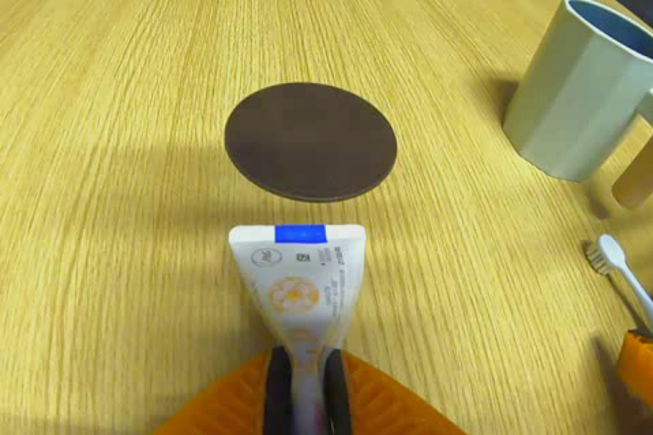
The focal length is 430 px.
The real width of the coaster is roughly 89 millimeters.
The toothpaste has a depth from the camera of 128 millimeters.
